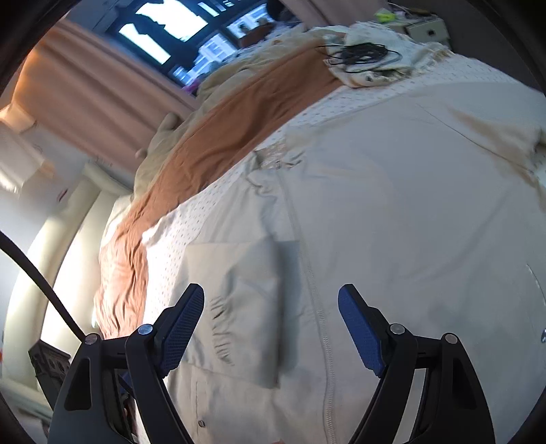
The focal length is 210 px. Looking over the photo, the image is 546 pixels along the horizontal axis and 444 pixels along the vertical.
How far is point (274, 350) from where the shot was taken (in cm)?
25.5

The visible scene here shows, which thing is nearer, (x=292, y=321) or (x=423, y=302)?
(x=423, y=302)

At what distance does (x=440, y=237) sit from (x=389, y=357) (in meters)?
0.210

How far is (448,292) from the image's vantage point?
16.5 cm

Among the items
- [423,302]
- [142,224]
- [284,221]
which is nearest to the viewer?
[423,302]

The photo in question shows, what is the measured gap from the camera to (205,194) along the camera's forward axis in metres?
0.737

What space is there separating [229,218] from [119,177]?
1.563m

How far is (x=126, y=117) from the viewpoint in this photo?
118.2 cm

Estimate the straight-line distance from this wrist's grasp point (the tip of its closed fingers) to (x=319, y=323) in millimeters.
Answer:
152

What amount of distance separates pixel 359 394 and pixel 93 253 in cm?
145.1

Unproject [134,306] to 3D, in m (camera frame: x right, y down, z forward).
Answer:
(-0.528, 0.287, 0.702)

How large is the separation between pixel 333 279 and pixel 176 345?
0.228 m

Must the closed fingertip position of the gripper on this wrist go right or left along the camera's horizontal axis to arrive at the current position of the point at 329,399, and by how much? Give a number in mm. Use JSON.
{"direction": "right", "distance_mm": 65}

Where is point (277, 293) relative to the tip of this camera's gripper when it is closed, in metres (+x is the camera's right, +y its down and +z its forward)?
(0.009, 0.048, 0.169)

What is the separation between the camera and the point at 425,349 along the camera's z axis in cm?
6.1

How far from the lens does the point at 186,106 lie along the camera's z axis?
4.081ft

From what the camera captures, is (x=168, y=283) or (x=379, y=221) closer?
(x=379, y=221)

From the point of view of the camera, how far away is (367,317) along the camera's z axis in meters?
0.082

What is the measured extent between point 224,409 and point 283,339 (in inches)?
6.06

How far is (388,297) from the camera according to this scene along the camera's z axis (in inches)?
8.28

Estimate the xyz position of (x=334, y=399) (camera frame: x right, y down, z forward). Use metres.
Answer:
(0.071, 0.182, 0.181)

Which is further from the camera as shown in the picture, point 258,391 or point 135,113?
point 135,113

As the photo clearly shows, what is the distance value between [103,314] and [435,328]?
3.879 feet

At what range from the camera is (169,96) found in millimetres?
1168

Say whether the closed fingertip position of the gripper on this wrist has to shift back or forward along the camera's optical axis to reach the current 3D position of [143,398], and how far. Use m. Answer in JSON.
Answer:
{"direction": "back", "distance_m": 0.088}

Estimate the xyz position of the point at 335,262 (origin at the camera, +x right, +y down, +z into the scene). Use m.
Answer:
(0.087, 0.039, 0.281)

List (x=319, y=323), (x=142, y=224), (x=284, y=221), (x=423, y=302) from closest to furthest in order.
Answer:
(x=423, y=302)
(x=319, y=323)
(x=284, y=221)
(x=142, y=224)
